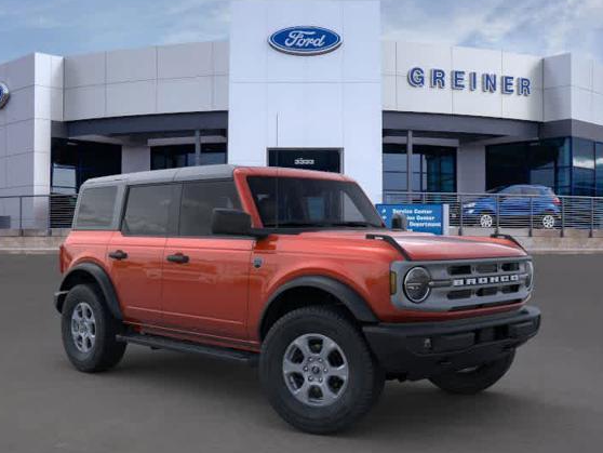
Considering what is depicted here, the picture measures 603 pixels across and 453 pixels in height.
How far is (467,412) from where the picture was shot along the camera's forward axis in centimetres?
521

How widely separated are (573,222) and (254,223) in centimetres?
2271

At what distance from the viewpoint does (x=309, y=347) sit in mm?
4680

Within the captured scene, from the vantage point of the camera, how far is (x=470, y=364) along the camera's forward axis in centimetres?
465

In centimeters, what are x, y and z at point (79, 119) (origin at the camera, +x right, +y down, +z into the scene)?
(-1039, -500, 3036)

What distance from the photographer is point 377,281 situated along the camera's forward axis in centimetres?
441

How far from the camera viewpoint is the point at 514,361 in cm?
718

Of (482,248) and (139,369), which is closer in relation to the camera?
(482,248)

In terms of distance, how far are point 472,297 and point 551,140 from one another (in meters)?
29.3

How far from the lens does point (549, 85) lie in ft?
101

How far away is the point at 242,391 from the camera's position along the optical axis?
5812mm

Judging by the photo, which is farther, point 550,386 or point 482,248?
point 550,386

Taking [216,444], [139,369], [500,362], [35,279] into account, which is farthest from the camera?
[35,279]

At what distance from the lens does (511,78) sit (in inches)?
1178

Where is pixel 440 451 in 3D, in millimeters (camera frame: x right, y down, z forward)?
(919, 1489, 4274)

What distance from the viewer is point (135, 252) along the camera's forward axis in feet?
20.4

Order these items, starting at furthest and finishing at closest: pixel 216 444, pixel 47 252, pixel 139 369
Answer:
pixel 47 252 → pixel 139 369 → pixel 216 444

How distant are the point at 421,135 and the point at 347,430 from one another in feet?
91.2

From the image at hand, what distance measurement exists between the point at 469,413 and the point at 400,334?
4.62 ft

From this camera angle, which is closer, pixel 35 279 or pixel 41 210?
pixel 35 279

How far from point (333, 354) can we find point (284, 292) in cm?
61

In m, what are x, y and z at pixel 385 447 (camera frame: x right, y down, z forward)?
(0.56, 1.49, 4.35)

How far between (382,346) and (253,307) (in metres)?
1.23
